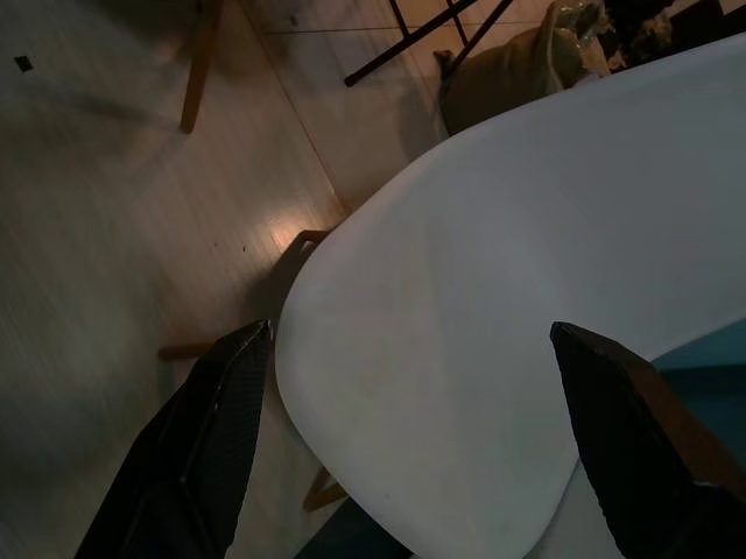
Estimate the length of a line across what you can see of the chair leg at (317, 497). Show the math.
Real size ~ 5.9 cm
Edges: (304, 509), (329, 486)
Apparent size = sqrt((329 - 304)**2 + (509 - 486)**2) = 34 px
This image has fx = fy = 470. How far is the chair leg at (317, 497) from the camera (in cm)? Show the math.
Distance from the camera = focal length * real size / apparent size = 470 * 5.9 / 34 = 81.6 cm
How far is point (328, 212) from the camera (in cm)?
103.7
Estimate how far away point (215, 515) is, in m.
0.073
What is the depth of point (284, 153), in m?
0.999
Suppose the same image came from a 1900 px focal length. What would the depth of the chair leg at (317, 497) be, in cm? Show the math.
Distance from the camera = focal length * real size / apparent size = 1900 * 5.9 / 34 = 329.7 cm
